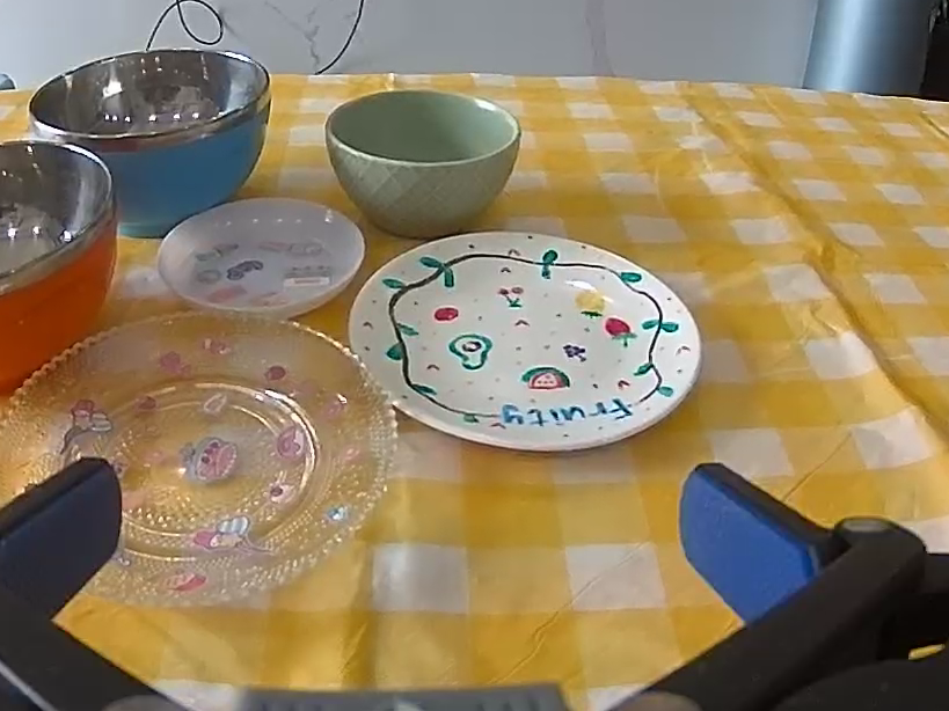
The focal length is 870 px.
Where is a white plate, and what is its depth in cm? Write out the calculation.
Location: (510, 341)
Edges: (351, 311), (697, 372)
Size in the image = √((697 − 351)² + (372 − 311)²) = 351 px
Physical size ≈ 14.6 cm
Depth = focal length × physical size / size in the image = 870 × 14.6 / 351 = 36.2 cm
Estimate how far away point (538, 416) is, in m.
0.32
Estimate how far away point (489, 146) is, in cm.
45.8
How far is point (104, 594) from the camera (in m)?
0.25
